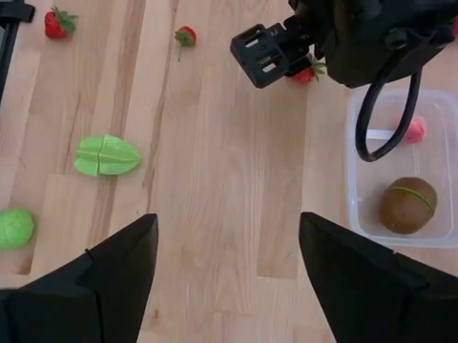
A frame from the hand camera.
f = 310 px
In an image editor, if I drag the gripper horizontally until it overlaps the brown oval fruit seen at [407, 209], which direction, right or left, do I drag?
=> right
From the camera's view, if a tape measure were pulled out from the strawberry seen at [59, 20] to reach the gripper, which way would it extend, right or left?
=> right
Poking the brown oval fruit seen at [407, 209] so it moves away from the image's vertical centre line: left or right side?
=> left
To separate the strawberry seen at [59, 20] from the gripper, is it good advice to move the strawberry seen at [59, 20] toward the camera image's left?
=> yes
